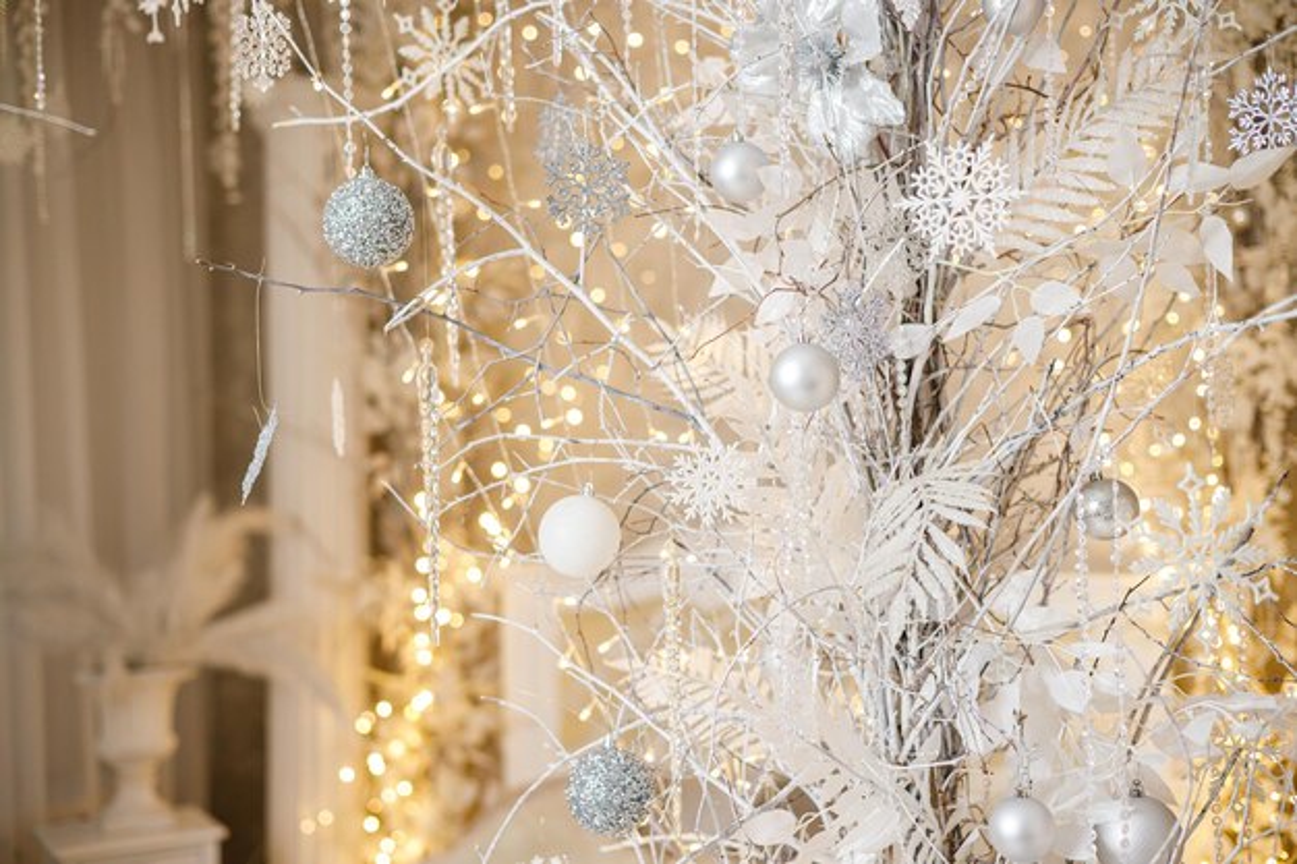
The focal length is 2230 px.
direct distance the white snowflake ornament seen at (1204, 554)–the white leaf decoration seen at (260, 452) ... 2.3 ft
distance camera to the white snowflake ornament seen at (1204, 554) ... 5.2 ft
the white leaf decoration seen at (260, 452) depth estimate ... 5.5 ft
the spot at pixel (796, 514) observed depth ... 5.2 ft
